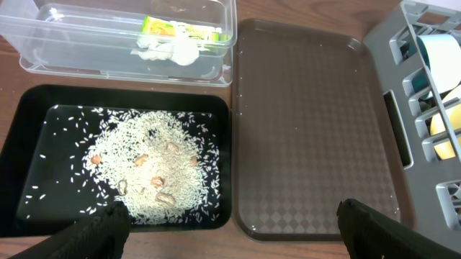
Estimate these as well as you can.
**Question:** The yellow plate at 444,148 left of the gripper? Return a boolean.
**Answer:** false

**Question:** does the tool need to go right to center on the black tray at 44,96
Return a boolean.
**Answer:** false

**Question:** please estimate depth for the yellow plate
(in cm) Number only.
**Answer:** 34.3

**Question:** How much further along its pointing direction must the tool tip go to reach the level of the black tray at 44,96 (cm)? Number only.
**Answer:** 23.7

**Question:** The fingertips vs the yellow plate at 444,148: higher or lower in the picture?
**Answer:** lower

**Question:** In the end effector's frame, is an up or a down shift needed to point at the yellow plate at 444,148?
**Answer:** down

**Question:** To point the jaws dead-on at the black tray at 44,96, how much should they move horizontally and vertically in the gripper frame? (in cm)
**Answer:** left: 26.1, down: 2.8

